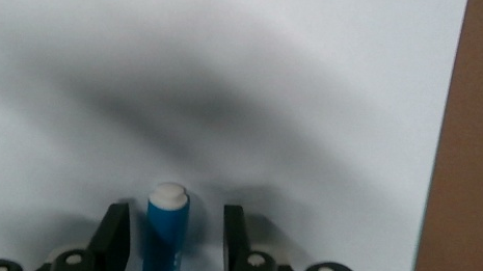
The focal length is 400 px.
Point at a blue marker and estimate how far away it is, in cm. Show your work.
Position in the image: (166, 248)
Edges: (143, 255), (181, 260)
Apparent size = sqrt((181 - 143)^2 + (260 - 255)^2) = 38 px
Actual size: about 1.6 cm
Depth = focal length * actual size / apparent size = 400 * 1.6 / 38 = 16.8 cm
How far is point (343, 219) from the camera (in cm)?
17.0
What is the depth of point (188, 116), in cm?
16.3
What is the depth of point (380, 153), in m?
0.166
